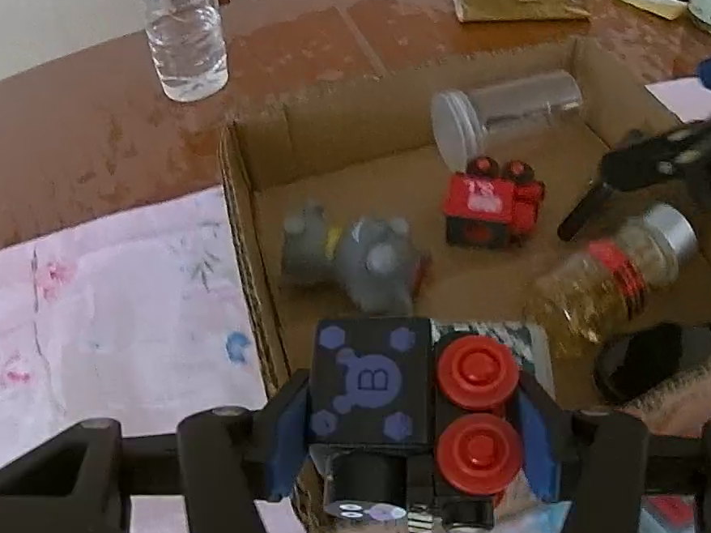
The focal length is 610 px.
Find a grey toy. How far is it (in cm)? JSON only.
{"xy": [369, 257], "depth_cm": 28.1}
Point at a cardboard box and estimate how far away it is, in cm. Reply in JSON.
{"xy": [351, 147], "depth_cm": 38.0}
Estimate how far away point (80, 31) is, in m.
1.08
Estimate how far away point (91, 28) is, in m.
1.09
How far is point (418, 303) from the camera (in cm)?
31.6
